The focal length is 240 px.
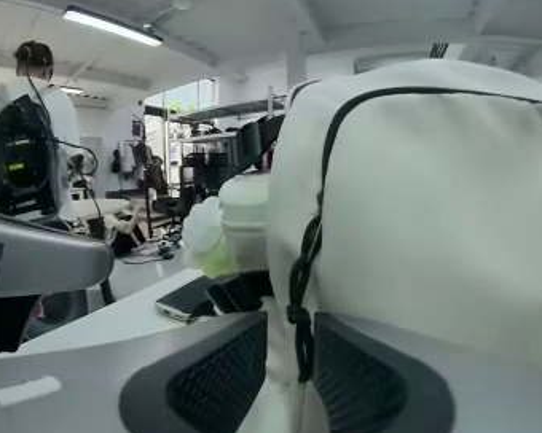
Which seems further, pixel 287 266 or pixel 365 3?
pixel 365 3

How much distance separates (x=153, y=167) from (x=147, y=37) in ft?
5.39

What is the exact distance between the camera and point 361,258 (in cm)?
10.4

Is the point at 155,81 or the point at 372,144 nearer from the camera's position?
the point at 372,144

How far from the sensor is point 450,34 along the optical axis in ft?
6.34

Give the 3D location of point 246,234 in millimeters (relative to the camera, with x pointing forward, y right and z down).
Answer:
(161, -17, 12)

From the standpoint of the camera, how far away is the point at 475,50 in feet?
6.82

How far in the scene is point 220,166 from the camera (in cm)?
289.5

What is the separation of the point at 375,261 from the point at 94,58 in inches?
182.56

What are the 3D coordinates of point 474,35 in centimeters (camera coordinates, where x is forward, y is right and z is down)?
(179.7, 241.5, -214.7)

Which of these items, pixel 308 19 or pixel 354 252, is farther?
pixel 308 19

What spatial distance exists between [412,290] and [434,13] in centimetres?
351.5

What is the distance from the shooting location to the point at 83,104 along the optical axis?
4074 mm

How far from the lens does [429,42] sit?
210.3 cm

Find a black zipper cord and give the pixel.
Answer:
[300, 271]

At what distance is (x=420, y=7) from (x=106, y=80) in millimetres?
4876

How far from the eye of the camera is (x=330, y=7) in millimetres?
2104

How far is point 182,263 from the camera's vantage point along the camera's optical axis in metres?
2.42
